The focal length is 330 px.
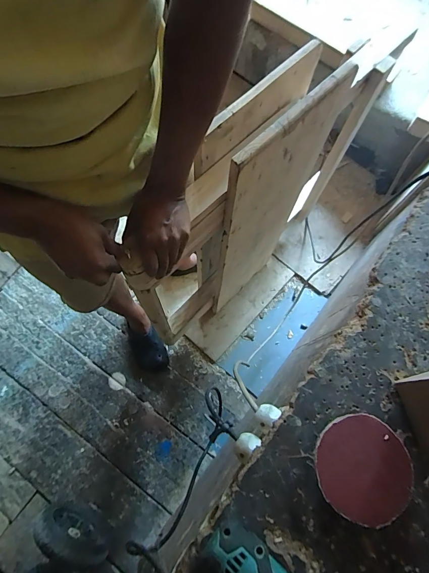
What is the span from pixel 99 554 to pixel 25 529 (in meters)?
0.32

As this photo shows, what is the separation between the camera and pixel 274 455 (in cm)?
34.5

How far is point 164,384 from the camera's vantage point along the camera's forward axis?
1.14 meters

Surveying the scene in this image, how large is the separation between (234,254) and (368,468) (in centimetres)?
54.3

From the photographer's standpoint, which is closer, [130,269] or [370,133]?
[130,269]

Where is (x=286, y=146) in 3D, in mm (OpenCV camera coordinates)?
(119, -230, 541)

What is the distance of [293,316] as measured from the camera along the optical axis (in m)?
1.24

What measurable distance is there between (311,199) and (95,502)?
3.970 ft

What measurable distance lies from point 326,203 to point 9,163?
130.2cm

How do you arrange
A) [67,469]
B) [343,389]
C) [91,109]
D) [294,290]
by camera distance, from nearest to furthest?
[91,109] → [343,389] → [67,469] → [294,290]

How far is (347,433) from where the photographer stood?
33.0 cm

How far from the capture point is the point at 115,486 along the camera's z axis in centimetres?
103.3

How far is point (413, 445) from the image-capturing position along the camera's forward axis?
14.07 inches

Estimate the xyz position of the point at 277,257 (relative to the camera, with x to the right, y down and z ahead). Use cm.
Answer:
(25.3, -11.7, 132.4)

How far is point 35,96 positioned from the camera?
0.25 metres

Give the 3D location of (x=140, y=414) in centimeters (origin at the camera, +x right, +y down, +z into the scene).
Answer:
(-24.9, 42.7, 109.9)

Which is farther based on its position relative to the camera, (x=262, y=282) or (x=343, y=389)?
(x=262, y=282)

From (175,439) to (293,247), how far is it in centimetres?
83.7

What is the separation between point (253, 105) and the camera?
0.52 meters

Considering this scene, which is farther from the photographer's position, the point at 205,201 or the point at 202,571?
the point at 205,201

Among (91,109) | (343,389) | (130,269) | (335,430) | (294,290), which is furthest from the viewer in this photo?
(294,290)

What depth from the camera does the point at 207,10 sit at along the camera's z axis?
0.980ft

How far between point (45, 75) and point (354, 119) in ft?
2.63
